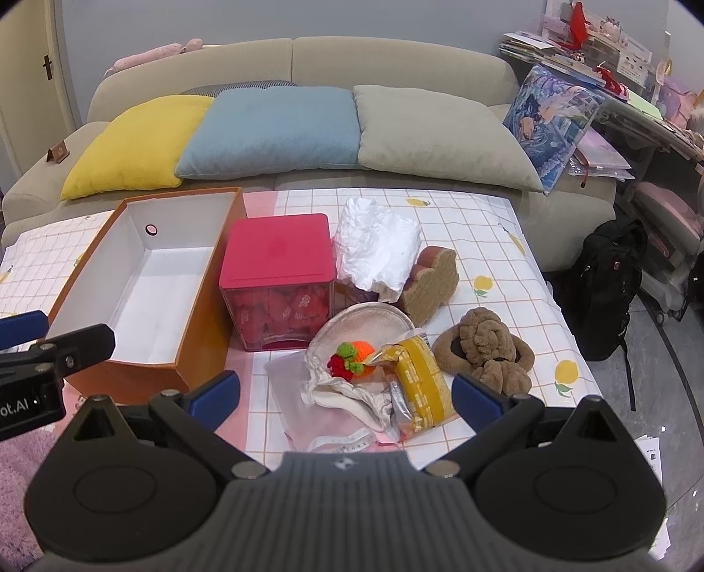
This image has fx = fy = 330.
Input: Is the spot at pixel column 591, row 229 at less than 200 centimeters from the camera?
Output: yes
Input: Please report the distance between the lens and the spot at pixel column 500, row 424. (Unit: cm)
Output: about 7.2 centimeters
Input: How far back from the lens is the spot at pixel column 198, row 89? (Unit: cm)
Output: about 96.6 centimeters
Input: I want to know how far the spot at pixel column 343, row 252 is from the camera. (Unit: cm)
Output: about 38.1 centimeters
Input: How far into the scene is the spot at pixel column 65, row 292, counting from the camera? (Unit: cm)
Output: about 30.6 centimeters
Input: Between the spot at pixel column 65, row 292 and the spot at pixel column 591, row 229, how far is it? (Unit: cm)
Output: about 121.4 centimeters
